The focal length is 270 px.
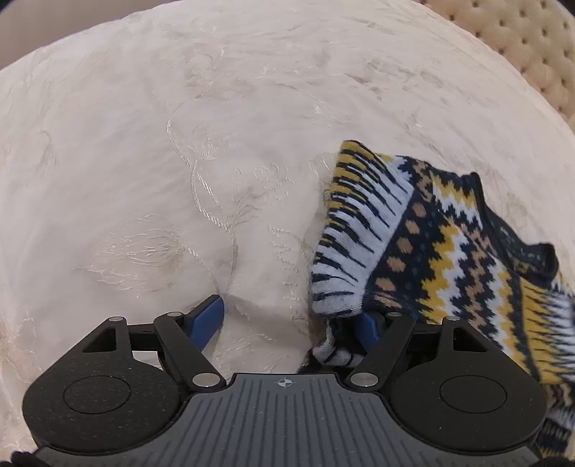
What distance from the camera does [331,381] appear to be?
60 mm

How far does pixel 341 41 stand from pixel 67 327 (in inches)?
18.69

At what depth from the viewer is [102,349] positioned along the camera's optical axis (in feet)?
0.236

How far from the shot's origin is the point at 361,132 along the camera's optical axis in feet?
0.710

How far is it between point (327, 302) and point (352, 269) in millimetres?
27

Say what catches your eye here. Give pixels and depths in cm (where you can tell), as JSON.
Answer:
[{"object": "tufted beige headboard", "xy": [531, 43]}, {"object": "small knitted garment", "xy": [431, 236], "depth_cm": 16.8}, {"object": "cream embroidered bedspread", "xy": [179, 161], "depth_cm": 16.3}]

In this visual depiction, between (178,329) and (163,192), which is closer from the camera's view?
(178,329)

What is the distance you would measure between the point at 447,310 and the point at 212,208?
0.525ft

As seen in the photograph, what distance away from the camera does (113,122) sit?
16.9cm

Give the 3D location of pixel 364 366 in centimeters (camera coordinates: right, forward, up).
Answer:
(2.2, 6.6, -3.4)

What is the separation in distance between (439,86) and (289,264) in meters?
0.429

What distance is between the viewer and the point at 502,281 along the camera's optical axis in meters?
0.169

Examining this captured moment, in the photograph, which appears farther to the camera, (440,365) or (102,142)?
(102,142)

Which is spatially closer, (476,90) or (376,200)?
(376,200)

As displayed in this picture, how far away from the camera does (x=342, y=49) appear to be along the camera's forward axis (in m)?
0.312

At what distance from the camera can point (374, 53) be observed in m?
0.334

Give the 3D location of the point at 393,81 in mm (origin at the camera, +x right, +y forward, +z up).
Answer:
(148, 298, 221)

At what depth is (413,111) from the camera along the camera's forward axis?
0.878 feet
